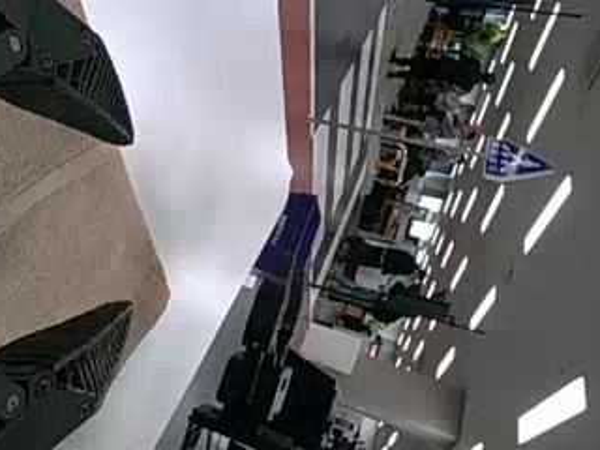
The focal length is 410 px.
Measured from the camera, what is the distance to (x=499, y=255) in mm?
5959

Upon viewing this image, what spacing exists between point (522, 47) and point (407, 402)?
258.44 inches

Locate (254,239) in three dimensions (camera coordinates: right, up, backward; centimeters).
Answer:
(-8.7, -2.6, -75.7)

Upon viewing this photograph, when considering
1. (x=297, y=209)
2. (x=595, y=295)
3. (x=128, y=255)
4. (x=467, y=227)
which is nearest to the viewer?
(x=128, y=255)

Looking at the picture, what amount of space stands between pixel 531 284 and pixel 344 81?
3216 millimetres

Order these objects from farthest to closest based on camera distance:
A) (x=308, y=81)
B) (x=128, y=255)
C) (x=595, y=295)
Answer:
(x=595, y=295) → (x=308, y=81) → (x=128, y=255)

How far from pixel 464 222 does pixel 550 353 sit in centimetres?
427.4

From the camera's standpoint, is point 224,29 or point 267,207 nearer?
point 224,29

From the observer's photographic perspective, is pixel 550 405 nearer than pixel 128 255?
No

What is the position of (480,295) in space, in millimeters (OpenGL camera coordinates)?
(2785, -1087, -6370)

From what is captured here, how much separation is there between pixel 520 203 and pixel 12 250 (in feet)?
20.87

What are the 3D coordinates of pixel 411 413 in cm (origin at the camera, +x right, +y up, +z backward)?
(166.6, -283.1, -614.6)

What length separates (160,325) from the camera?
505 millimetres

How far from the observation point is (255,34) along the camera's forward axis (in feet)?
1.78

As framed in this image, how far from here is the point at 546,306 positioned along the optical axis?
4414 millimetres

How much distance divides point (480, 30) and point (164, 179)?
31.816ft

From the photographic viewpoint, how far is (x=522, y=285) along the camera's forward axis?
16.594 ft

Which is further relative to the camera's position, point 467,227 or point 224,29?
point 467,227

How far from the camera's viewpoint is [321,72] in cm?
355.7

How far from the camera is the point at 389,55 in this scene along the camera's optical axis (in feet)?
20.71

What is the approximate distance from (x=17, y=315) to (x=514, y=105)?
8.25 metres

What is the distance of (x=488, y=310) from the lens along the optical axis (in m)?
5.86

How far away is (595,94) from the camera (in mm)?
4496
